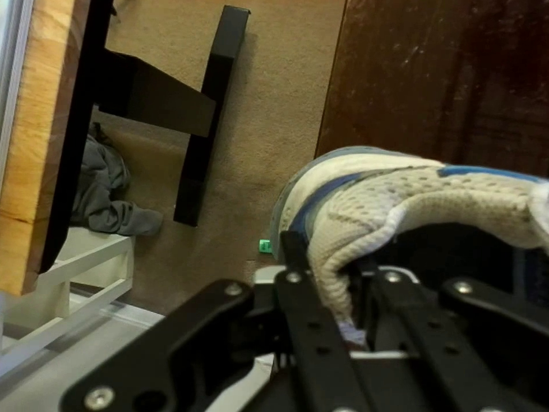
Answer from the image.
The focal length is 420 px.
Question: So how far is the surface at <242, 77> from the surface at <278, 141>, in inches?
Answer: 8.9 inches.

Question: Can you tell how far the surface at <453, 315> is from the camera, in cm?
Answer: 11.9 centimetres.

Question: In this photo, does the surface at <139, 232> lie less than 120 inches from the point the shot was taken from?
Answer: Yep.

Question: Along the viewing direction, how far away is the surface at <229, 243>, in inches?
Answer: 52.7 inches.

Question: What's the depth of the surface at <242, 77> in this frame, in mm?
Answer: 1296 millimetres.

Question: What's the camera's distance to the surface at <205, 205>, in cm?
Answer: 133.8 centimetres.

